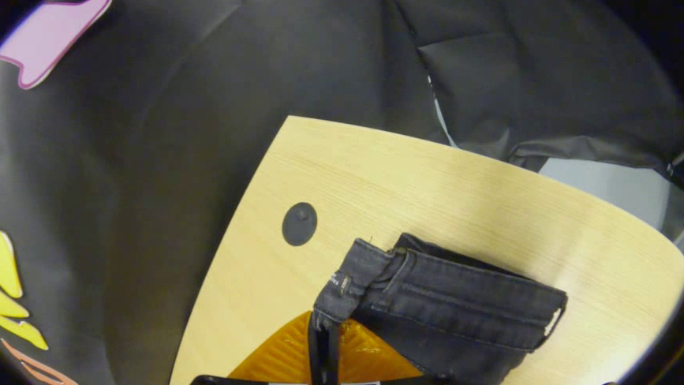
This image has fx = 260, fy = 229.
measured depth of pixel <481, 253>	7 inches
pixel <500, 308> ↔ pixel <252, 304> distance	12 inches
straight-line distance the wooden table at <446, 186> to pixel <483, 106>	25 inches
